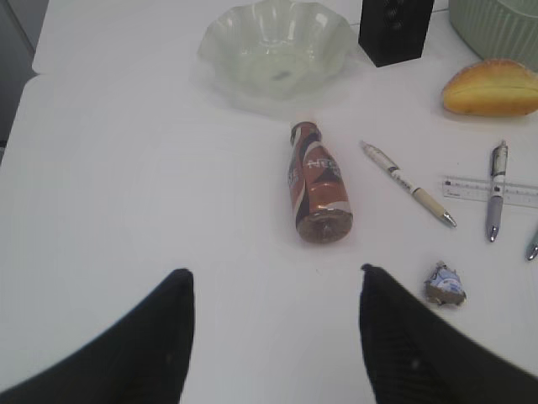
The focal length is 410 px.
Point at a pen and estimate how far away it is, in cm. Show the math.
Location: (372, 151)
Edge pixels: (361, 141), (455, 226)
Apparent size = √((455 − 361)² + (226 − 141)²) = 127 px
Real size ≈ 15.1 cm
Distance = focal length × real size ÷ apparent size = 410 × 15.1 ÷ 127 = 48.7 cm
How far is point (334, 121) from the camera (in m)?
0.54
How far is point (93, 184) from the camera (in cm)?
49.6
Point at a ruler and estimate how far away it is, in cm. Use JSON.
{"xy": [456, 187], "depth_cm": 46.3}
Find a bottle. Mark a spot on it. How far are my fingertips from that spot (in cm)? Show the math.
Where the fingertips would meet: at (277, 297), depth ≈ 12.0 cm
Bottle: at (322, 210), depth ≈ 38.6 cm
Ahead = object depth − fingertip depth = 38.6 − 12.0 = 26.6 cm
Right of the fingertips ≈ 4.7 cm
Down from the fingertips ≈ -1.1 cm
Straight-line distance = √(ahead² + right² + down²) = √(26.6² + 4.7² + (-1.1)²) = 27.0 cm
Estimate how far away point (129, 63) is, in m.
0.65
